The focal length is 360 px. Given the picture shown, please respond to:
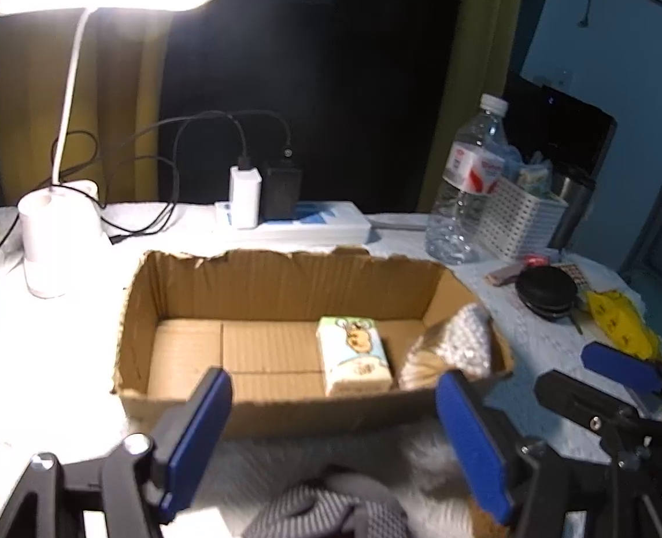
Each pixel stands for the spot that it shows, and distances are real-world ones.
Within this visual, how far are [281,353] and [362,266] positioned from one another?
3.89 inches

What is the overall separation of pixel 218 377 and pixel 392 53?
91.3 cm

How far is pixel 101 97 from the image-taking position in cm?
40.3

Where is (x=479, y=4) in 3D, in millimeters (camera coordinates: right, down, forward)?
(410, -741, 716)

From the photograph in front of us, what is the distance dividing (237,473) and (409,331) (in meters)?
0.205

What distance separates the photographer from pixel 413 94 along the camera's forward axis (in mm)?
870

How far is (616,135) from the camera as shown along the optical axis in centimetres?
143.4

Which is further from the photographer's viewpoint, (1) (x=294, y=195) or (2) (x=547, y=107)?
(2) (x=547, y=107)

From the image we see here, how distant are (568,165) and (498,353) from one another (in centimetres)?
44.8

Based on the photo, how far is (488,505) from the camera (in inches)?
2.61

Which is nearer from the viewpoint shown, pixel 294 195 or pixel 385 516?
pixel 385 516

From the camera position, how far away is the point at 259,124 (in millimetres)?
722

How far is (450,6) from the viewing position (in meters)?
0.757

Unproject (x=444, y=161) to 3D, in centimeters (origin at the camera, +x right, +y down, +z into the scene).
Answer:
(34.1, -32.4, 99.3)

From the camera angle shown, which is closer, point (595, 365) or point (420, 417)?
point (595, 365)

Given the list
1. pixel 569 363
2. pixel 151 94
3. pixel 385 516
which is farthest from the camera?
pixel 151 94

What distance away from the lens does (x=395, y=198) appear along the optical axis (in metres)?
1.082

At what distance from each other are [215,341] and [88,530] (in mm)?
179

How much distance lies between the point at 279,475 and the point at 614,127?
6.703 ft

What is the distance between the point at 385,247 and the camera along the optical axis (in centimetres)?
46.4

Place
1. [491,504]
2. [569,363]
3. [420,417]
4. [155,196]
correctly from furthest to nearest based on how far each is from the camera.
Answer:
[155,196] > [569,363] > [420,417] > [491,504]

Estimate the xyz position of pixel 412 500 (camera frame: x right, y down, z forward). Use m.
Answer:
(0.055, 0.153, 0.194)

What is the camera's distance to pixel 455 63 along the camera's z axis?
83.5 cm
